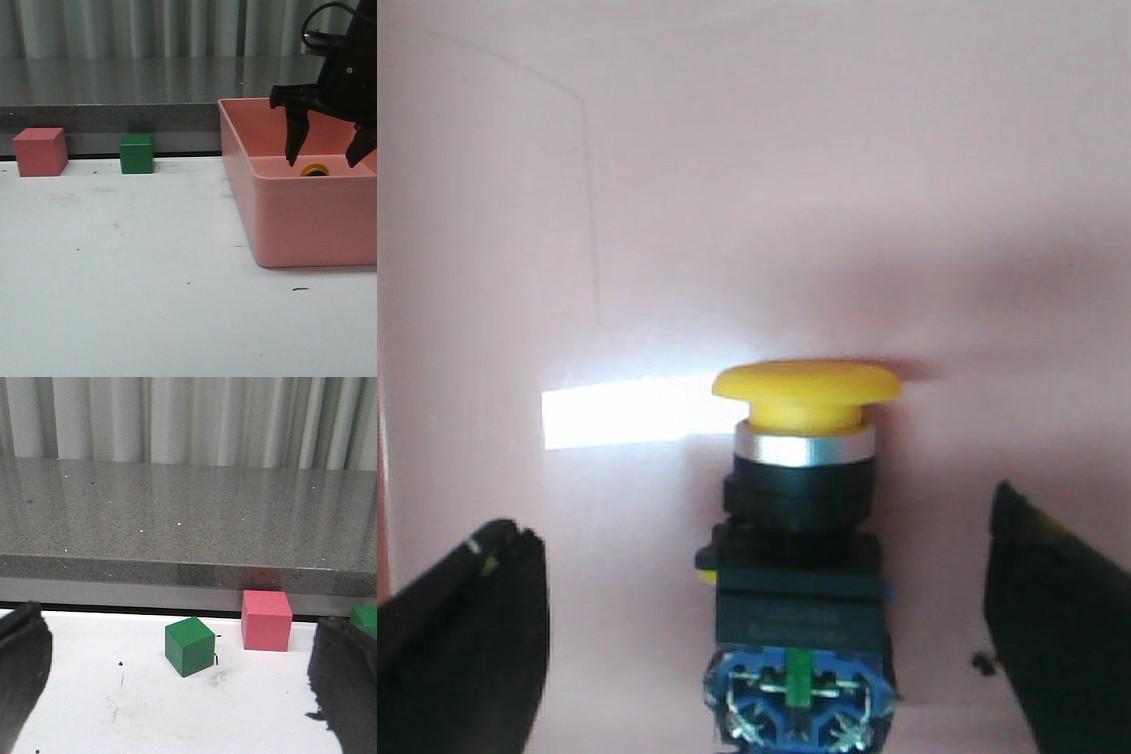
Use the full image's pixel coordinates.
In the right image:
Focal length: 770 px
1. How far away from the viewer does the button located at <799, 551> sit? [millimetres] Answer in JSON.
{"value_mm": 155}
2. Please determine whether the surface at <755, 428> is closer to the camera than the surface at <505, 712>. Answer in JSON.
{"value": false}
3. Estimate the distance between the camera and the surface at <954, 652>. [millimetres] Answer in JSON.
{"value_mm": 181}
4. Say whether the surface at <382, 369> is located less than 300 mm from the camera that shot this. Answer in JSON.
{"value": true}
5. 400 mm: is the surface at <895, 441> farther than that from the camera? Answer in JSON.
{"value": false}
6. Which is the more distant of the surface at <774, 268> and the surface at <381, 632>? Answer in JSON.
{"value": "surface at <774, 268>"}
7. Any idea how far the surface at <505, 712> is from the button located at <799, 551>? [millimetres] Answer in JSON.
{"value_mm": 67}
